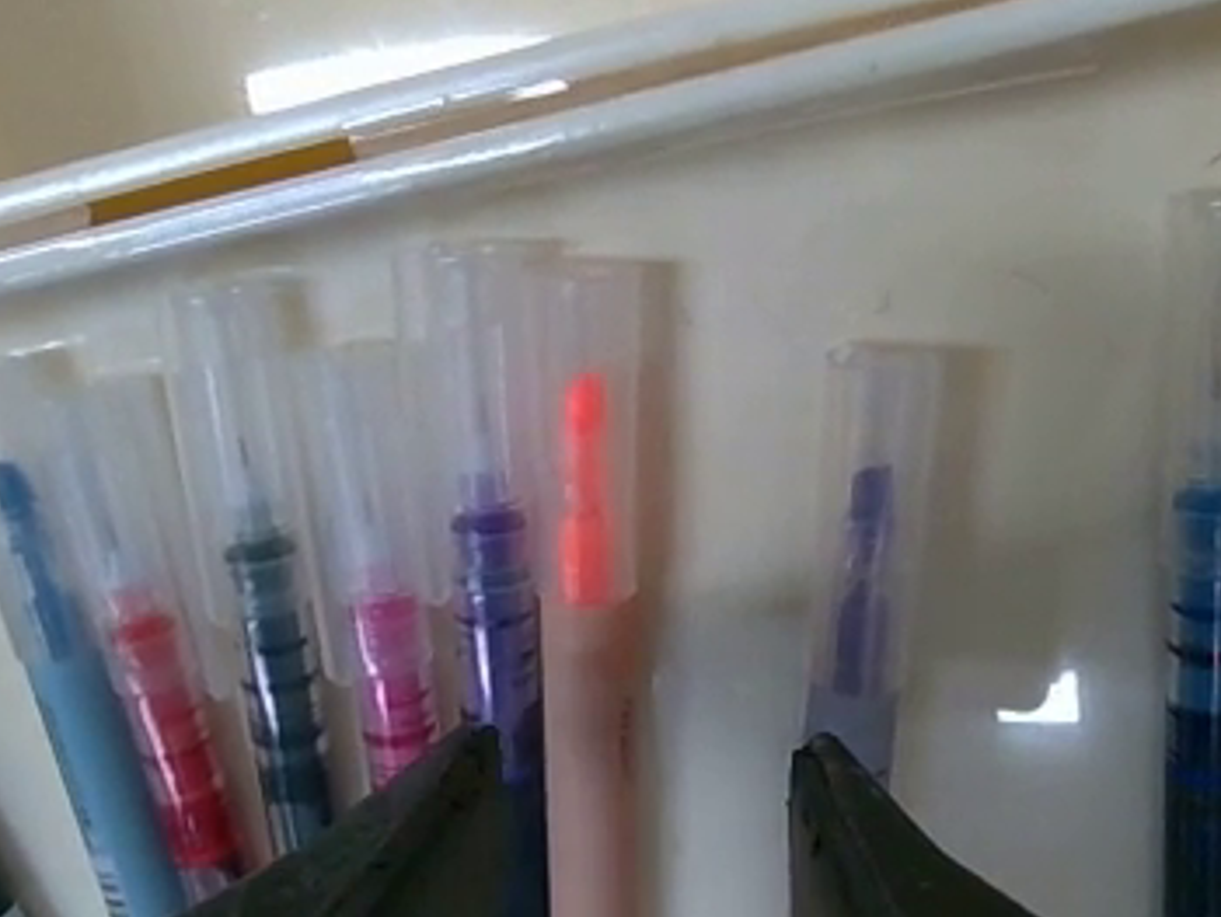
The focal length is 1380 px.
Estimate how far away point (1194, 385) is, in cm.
14.6
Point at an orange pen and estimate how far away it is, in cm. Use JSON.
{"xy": [587, 629], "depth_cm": 16.6}
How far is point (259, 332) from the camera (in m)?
0.16
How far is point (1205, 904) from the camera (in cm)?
16.1
